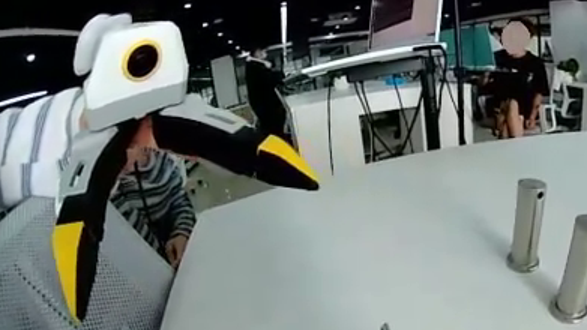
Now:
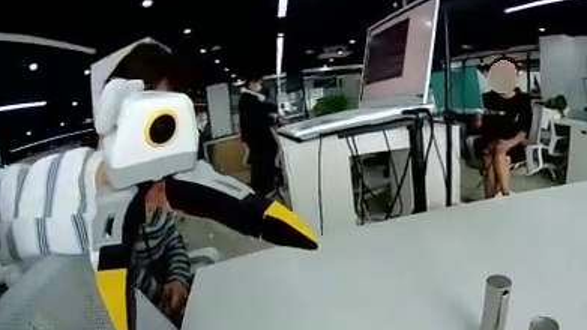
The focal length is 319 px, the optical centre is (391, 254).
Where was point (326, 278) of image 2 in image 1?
[336, 208]
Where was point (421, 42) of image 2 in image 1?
out of view
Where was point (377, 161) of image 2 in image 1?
[388, 122]
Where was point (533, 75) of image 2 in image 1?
[544, 40]
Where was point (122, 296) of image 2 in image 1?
moved
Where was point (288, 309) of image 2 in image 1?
[294, 238]
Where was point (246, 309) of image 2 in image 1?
[248, 243]
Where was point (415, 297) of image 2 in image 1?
[434, 220]
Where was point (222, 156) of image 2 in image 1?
hidden
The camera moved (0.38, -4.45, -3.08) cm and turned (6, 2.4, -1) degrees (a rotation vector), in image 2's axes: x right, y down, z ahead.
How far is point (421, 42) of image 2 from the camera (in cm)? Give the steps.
In image 1: out of view, so can't triangulate
Depth: about 51.3 cm
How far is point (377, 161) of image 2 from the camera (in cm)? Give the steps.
In image 1: (388, 122)
Lens distortion: too large to triangulate
Depth: about 274.2 cm
